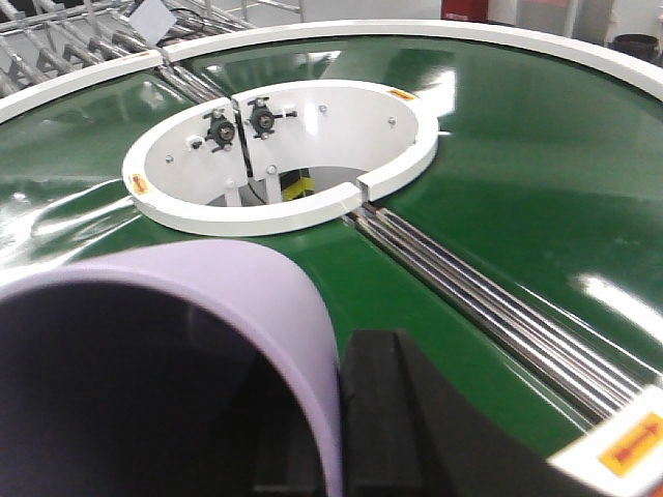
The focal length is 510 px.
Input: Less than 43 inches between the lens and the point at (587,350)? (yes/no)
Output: yes
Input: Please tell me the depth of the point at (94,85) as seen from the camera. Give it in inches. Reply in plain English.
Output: It's 60.2 inches away.
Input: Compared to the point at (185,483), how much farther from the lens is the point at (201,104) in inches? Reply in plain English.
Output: The gap is 49.3 inches.
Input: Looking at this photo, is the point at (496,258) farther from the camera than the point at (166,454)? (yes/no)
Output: yes
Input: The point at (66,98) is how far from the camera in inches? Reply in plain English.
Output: 57.4 inches, roughly.
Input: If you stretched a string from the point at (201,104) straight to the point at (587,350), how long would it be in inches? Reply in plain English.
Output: About 43.1 inches.
